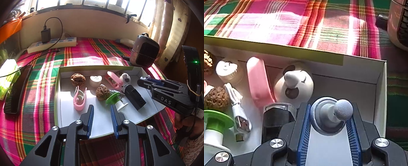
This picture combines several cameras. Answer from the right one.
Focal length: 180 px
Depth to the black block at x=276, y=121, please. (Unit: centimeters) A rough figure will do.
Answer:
14 cm, roughly.
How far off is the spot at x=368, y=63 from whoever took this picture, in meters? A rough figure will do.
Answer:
About 0.15 m.
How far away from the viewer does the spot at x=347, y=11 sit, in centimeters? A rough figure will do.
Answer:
The depth is 25 cm.
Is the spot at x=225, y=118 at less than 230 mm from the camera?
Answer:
Yes
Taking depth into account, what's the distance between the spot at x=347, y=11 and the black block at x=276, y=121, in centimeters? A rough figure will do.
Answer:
Roughly 20 cm in a straight line.
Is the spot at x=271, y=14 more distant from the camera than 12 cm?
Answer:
Yes
